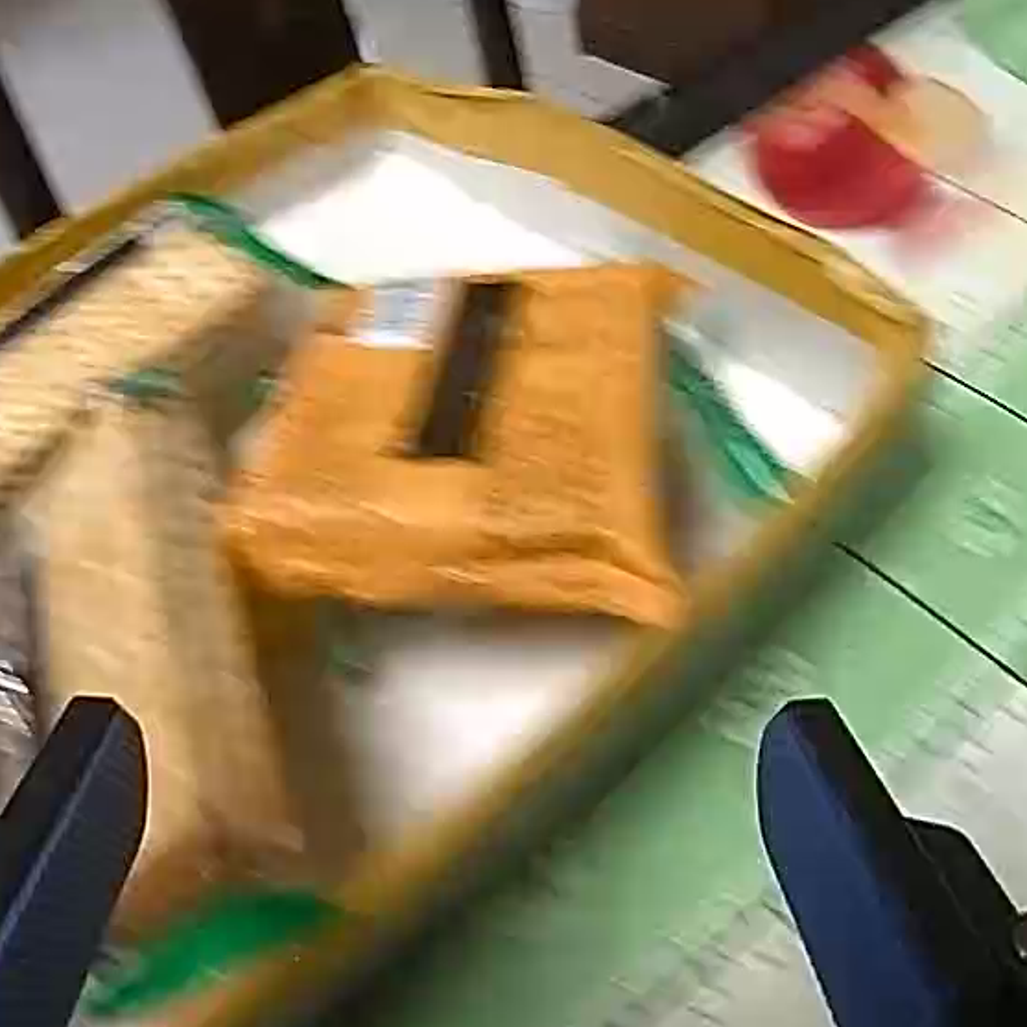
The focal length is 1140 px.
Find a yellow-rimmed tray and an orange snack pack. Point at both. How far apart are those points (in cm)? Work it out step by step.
Yellow-rimmed tray: pixel (467, 721), depth ≈ 20.2 cm
Orange snack pack: pixel (458, 439), depth ≈ 18.9 cm
Gap in the image plane ≈ 5.2 cm
Depth gap = 20.2 − 18.9 = 1.3 cm
Total distance = √(gap in the image plane² + depth gap²) = √(5.2² + 1.3²) = 5.4 cm
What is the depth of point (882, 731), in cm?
19.6
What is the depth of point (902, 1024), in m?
0.07
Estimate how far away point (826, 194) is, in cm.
30.3
